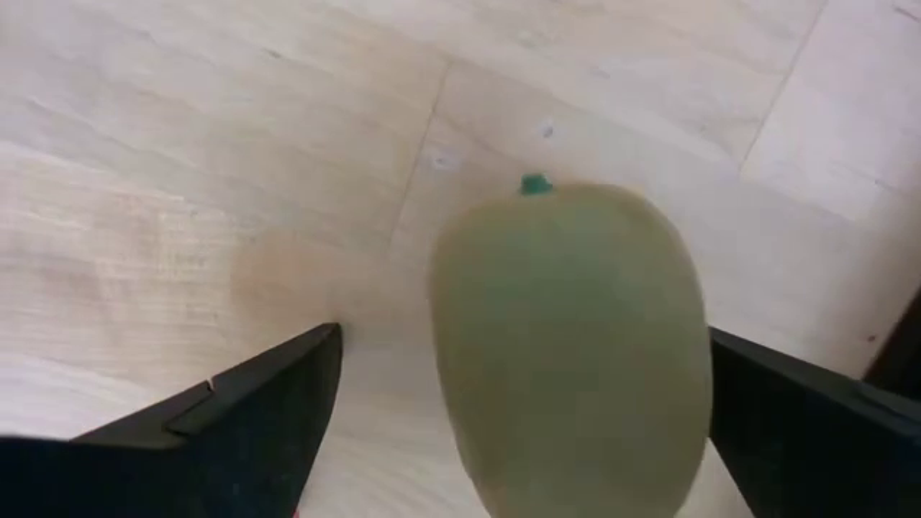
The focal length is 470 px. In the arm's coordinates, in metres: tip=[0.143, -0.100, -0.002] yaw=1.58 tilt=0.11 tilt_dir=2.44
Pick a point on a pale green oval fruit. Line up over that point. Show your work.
Pale green oval fruit: pixel (567, 331)
Spot straight below the gripper: (507, 339)
Gap right in the image ≈ 0.006 m
Gap up in the image ≈ 0.015 m
Image right, in the arm's axes = (cos(yaw), sin(yaw)) = (cos(1.58), sin(1.58)) = (-0.009, 1.000)
Image up, in the arm's axes = (-sin(yaw), cos(yaw)) = (-1.000, -0.009)
Move = gap right × image right + gap up × image up = 0.006 × (-0.009, 1.000) + 0.015 × (-1.000, -0.009) = (-0.015, 0.006) m
Target = tip + move = (0.143, -0.100) + (-0.015, 0.006) = (0.128, -0.094) m
Length of the move = √((-0.015)² + 0.006²) = 0.016 m
Lined up to begin with (within 0.02 m)? 0.016 < 0.02, so yes
